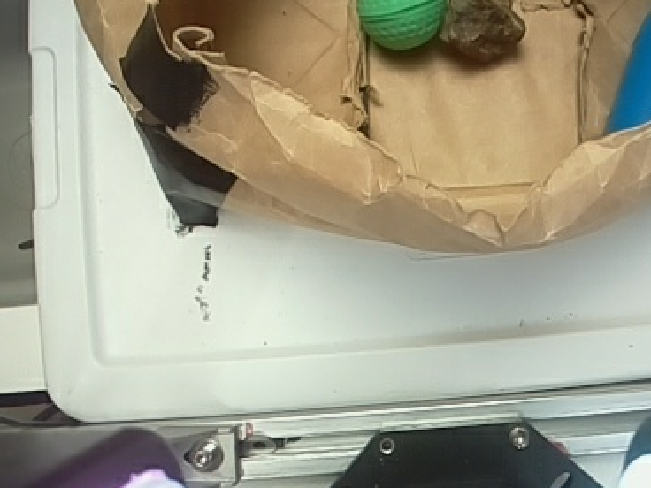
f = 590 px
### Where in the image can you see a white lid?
(432, 322)

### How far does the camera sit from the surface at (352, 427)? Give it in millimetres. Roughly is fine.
273

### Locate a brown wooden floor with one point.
not found

